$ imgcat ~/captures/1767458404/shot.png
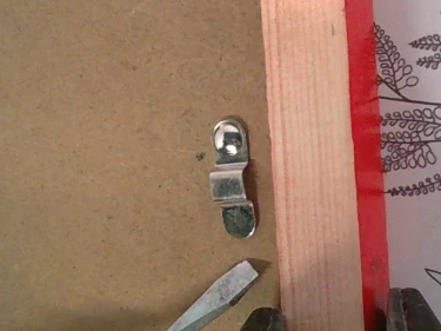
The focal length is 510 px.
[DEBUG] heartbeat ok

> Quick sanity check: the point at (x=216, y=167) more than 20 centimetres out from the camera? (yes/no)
no
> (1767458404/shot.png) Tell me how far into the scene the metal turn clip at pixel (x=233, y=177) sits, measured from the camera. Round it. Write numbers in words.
ten centimetres
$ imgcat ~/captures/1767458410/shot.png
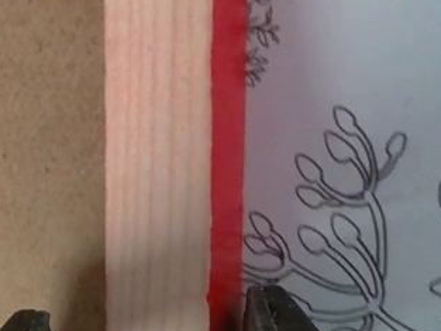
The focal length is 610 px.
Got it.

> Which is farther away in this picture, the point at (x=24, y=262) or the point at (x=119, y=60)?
the point at (x=24, y=262)
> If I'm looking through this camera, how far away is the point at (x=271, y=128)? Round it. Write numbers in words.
ten centimetres
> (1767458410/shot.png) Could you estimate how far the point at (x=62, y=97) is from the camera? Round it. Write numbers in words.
ten centimetres
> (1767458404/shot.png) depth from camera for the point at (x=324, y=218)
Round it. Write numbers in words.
eight centimetres
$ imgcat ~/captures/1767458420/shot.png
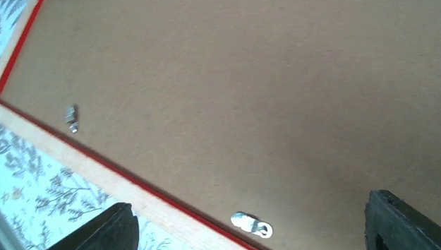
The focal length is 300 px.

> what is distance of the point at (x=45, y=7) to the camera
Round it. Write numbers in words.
thirty-one centimetres
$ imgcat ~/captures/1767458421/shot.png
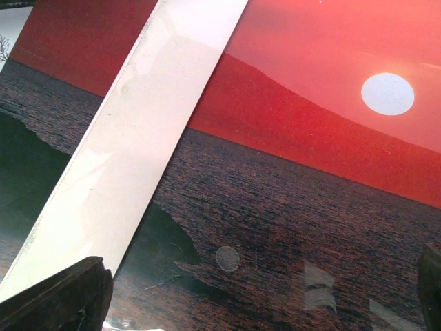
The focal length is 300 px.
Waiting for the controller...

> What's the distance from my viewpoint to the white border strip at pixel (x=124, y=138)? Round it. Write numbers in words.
seventeen centimetres
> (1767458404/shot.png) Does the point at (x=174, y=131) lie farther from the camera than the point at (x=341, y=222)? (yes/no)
yes
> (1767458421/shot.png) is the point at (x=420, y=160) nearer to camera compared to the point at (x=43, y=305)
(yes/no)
no
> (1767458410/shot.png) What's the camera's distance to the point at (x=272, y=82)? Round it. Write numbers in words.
ten centimetres
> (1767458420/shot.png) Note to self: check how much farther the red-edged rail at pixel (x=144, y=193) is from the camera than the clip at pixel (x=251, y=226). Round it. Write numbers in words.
three centimetres
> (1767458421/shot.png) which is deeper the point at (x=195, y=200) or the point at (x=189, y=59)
the point at (x=189, y=59)
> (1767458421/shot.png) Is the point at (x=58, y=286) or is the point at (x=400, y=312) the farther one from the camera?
the point at (x=400, y=312)
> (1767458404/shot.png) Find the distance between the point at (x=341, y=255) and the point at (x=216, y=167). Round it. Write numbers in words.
three centimetres
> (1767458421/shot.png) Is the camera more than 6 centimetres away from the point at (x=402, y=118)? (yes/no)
yes
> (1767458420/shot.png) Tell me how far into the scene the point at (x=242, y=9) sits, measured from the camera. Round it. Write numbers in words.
twenty-one centimetres
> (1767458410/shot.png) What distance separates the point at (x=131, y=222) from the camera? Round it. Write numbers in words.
eight centimetres
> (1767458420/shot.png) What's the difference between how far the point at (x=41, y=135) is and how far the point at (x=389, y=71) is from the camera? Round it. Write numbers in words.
eleven centimetres
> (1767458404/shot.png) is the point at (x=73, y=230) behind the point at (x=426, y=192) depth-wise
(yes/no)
yes
